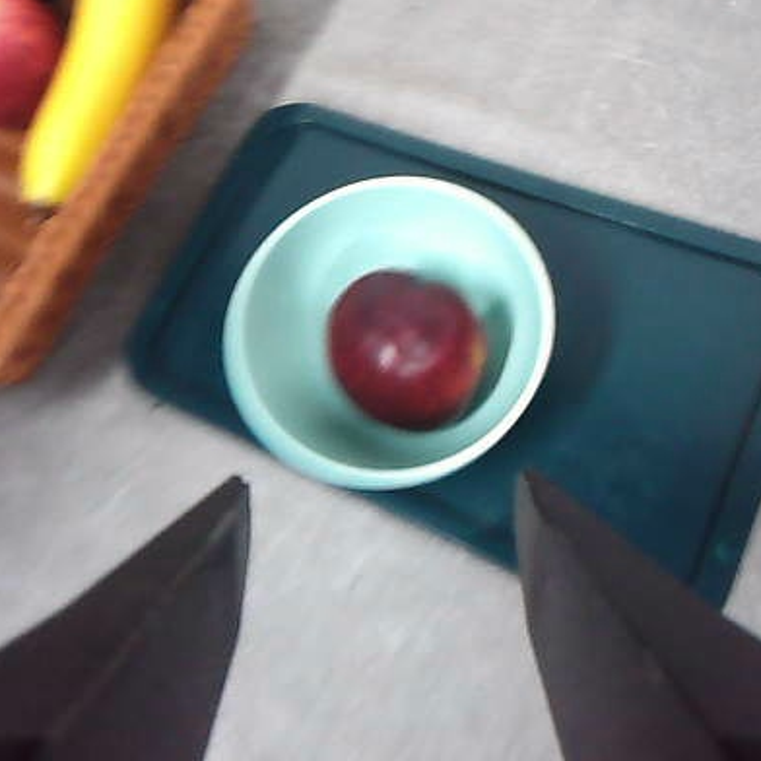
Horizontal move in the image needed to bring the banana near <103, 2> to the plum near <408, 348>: right.
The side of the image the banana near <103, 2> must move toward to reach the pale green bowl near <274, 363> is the right.
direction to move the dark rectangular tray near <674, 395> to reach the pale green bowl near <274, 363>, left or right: left
